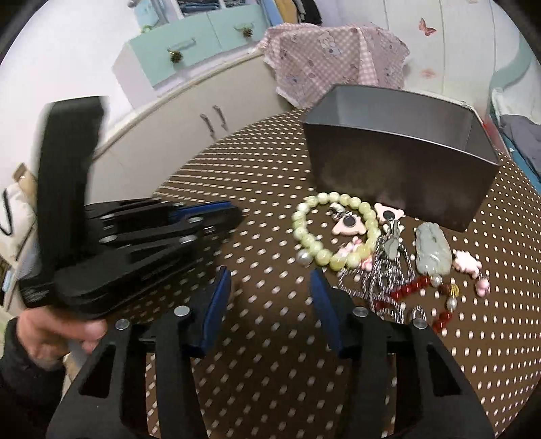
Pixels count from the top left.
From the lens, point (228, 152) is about 26.5cm away.
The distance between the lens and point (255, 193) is 20.1cm.
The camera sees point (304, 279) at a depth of 13.5cm.
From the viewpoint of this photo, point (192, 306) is 8.1cm away.
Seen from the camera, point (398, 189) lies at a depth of 12.6cm.
